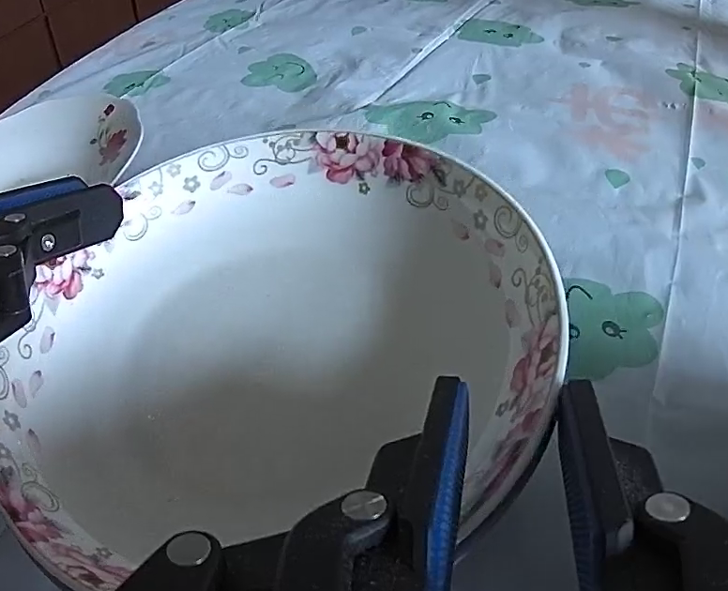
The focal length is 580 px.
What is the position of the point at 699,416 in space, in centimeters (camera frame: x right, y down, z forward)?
(9.6, 3.8, 14.7)

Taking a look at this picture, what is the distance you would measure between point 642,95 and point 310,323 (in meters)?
0.227

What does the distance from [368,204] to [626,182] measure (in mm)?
115

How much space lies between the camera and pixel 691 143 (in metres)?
0.242

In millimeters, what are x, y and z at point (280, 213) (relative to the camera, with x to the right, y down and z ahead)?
(-32, -30, 216)

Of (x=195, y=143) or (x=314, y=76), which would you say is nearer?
(x=195, y=143)

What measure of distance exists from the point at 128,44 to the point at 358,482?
1.487ft

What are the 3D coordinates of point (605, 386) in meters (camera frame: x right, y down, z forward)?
(0.071, 0.028, 0.161)

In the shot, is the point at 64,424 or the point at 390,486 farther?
the point at 64,424

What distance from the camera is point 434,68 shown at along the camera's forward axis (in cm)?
32.7

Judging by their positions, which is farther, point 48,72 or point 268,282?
point 48,72

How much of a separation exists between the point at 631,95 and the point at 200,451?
279 mm

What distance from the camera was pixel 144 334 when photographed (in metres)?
0.195

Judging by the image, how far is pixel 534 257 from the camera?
0.152m

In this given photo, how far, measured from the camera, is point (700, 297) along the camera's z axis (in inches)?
7.00

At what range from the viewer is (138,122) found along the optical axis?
264 millimetres

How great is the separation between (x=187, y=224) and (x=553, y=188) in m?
0.150

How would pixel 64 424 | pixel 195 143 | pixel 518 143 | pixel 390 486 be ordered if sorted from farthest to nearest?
1. pixel 195 143
2. pixel 518 143
3. pixel 64 424
4. pixel 390 486

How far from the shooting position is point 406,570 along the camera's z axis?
0.071 m

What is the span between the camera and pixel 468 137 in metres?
0.262

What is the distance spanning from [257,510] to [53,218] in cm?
10.8

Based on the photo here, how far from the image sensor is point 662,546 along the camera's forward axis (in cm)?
6.4

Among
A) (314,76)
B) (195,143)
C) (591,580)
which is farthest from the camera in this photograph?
(314,76)
